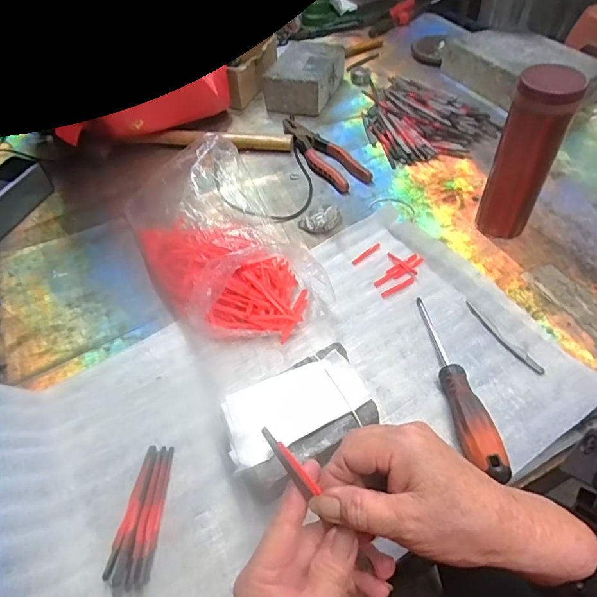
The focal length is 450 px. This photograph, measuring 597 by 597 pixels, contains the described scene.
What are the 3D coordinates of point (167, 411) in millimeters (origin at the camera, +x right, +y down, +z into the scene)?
(-125, 108, 431)

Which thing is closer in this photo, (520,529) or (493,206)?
(520,529)

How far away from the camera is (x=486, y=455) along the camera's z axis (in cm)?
35.6

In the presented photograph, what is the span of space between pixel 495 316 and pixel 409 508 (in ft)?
0.995

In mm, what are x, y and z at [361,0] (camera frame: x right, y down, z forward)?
(143, -681, 1028)

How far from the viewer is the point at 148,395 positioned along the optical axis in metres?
0.442

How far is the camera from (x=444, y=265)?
526mm

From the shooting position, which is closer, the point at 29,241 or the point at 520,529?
the point at 520,529

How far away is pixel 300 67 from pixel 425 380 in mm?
583

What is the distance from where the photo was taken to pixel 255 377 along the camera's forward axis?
1.471 ft

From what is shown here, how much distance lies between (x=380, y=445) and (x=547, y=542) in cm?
9.1

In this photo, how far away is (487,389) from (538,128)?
266 millimetres

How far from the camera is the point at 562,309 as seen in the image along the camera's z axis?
0.484 meters

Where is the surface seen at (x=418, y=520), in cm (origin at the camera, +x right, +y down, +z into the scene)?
(6.1, 11.2, 22.7)

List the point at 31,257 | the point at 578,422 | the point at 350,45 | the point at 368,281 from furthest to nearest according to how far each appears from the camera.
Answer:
the point at 350,45 > the point at 31,257 > the point at 368,281 > the point at 578,422

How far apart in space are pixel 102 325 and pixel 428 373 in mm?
356

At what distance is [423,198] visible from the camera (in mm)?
612

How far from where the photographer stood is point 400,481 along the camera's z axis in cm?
23.7

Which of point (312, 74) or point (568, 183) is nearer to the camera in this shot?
point (568, 183)

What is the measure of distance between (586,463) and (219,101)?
68.8 cm

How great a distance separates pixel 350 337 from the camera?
1.550 feet

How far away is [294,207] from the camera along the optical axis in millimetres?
619

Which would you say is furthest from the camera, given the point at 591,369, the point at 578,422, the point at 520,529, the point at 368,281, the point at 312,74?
the point at 312,74
